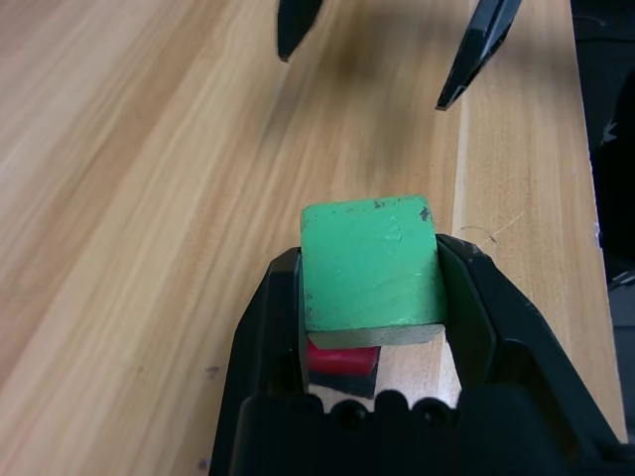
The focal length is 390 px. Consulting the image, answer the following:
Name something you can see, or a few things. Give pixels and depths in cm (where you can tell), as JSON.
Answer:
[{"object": "red block", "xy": [342, 358]}, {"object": "green block", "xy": [369, 263], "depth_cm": 12.2}]

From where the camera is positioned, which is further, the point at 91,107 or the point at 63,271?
the point at 91,107

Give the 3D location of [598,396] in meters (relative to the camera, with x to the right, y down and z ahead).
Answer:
(0.149, 0.083, 0.205)

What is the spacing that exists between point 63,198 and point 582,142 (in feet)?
1.188

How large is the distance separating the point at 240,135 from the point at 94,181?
0.103 meters

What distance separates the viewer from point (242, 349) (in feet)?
0.287

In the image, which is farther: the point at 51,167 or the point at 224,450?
the point at 51,167

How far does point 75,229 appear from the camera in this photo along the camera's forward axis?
0.808 ft

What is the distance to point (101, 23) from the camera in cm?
33.3

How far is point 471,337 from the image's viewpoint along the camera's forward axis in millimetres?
94

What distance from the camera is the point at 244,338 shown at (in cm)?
9.1

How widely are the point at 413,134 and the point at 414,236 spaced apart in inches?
7.07

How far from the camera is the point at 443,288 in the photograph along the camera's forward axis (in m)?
0.117

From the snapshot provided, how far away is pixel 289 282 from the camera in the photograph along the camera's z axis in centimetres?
10.5

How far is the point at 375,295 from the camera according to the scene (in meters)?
0.117

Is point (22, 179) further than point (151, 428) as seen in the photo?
Yes

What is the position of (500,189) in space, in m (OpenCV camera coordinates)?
(0.123, -0.034, 0.263)

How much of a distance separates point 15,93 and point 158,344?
9.22 inches
